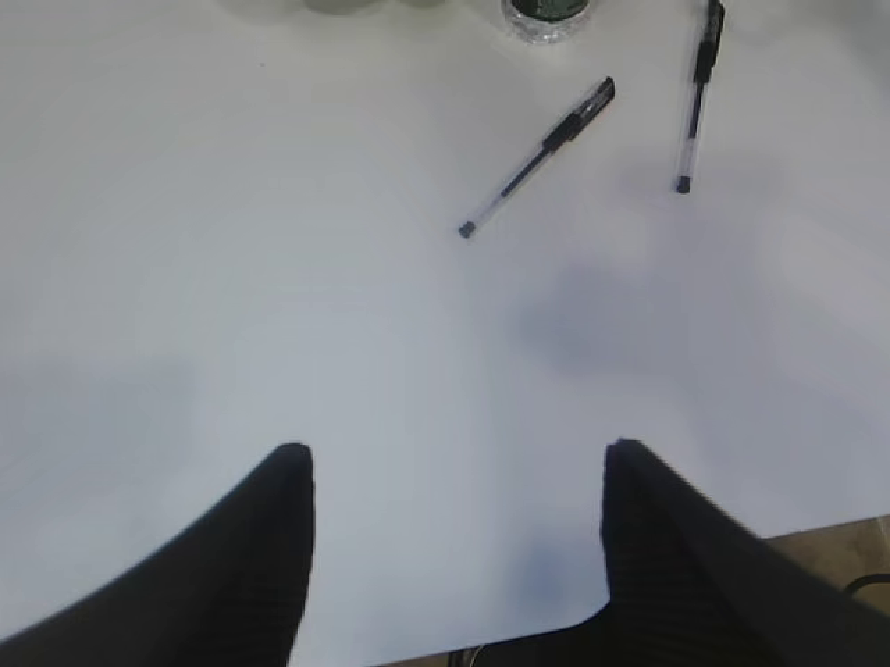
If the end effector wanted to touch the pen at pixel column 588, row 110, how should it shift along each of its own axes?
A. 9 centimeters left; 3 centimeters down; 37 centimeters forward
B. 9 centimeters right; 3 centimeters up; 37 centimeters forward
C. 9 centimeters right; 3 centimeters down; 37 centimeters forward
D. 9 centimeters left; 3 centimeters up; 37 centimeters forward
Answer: B. 9 centimeters right; 3 centimeters up; 37 centimeters forward
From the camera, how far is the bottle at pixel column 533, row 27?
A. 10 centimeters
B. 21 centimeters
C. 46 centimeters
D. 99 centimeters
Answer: C. 46 centimeters
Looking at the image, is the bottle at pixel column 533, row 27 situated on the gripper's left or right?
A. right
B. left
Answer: A. right
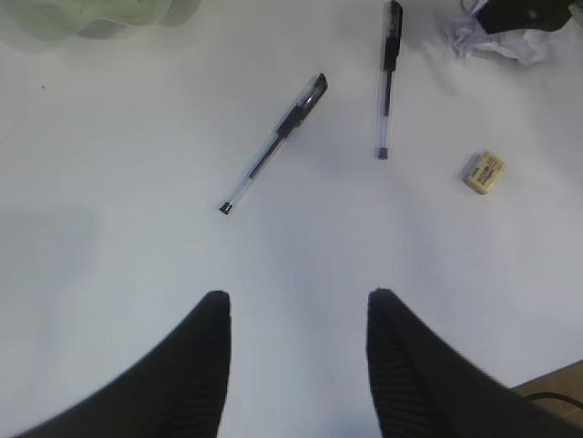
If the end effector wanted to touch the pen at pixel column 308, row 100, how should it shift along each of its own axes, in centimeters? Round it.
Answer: 1 centimeter right; 2 centimeters up; 30 centimeters forward.
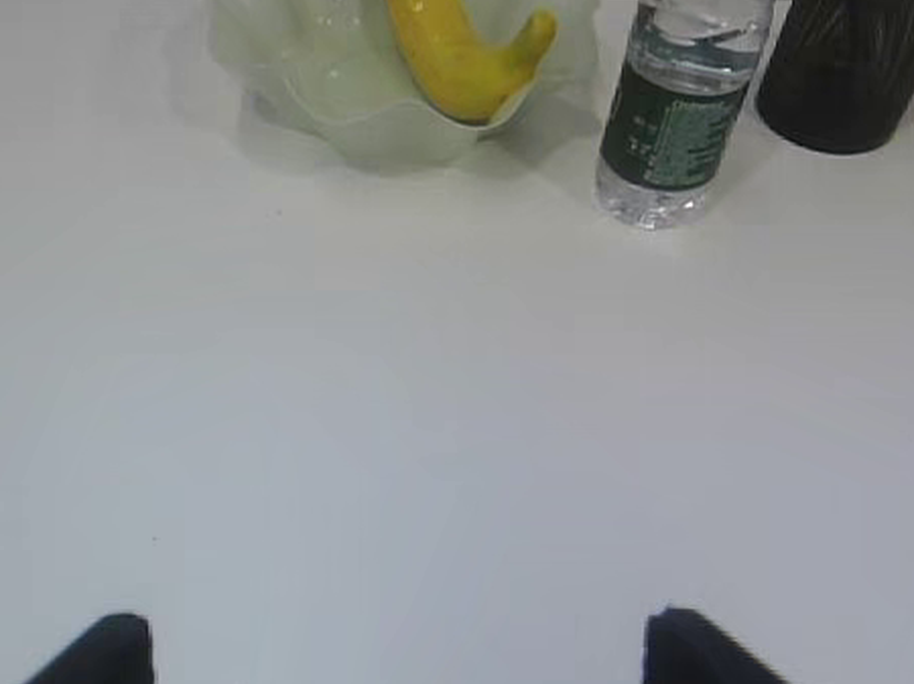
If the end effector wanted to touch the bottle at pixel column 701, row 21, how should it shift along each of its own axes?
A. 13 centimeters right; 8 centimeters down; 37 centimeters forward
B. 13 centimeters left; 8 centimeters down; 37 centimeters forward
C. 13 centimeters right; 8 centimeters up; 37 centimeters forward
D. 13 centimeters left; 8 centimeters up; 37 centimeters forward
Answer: C. 13 centimeters right; 8 centimeters up; 37 centimeters forward
